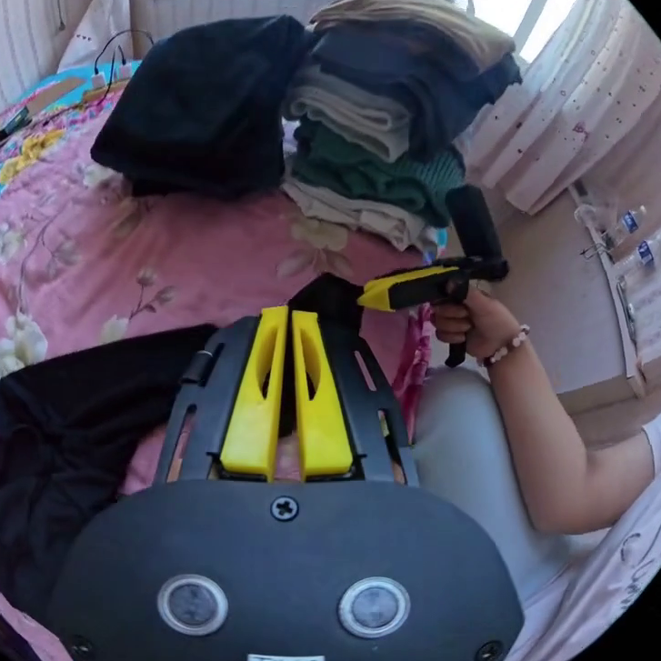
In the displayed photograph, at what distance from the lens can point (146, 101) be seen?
7.81 inches

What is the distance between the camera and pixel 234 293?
0.321m

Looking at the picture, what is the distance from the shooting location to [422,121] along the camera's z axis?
23.7 centimetres

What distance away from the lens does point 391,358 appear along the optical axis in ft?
1.205

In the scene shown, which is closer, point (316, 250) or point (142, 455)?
point (142, 455)

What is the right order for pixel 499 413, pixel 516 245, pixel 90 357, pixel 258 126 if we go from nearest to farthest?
pixel 90 357 → pixel 258 126 → pixel 499 413 → pixel 516 245

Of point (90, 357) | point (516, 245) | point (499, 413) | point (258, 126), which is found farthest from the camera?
point (516, 245)

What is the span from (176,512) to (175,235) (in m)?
0.389

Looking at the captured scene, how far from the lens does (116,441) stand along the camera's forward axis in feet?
0.689

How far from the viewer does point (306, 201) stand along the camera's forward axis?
1.305 ft

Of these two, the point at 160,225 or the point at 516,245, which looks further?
the point at 516,245

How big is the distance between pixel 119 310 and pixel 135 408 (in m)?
0.138

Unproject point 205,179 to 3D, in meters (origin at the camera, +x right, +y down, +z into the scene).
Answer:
(-0.175, -0.216, 0.296)

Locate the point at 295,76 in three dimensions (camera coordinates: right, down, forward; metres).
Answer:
(-0.040, -0.393, 0.273)

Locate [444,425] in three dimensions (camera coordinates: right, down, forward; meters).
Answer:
(0.170, 0.141, 0.350)

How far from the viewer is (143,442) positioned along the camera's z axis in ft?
0.753

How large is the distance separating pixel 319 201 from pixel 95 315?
39.4cm

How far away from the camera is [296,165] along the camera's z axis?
378 mm

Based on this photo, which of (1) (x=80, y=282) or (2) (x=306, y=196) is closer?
(1) (x=80, y=282)

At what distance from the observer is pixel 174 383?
0.248m

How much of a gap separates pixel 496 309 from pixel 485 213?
0.112m

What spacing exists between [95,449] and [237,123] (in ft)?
1.407

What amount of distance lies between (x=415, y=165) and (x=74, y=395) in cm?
56.0
